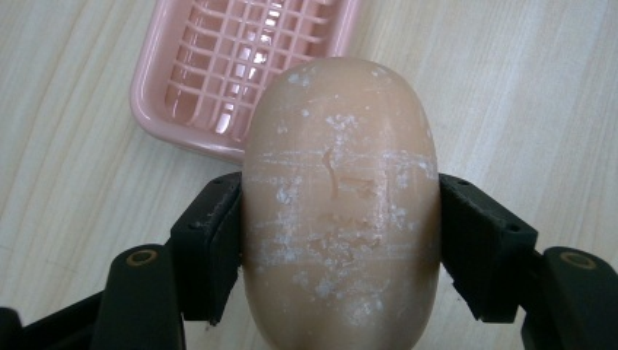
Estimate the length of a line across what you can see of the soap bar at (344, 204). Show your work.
True size ≈ 5.1 cm
Edge pixels: (244, 204), (439, 204)
Size in pixels = 439 - 244 = 195 px
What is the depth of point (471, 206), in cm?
7.7
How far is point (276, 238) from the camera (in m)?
0.08
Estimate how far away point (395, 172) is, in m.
0.08
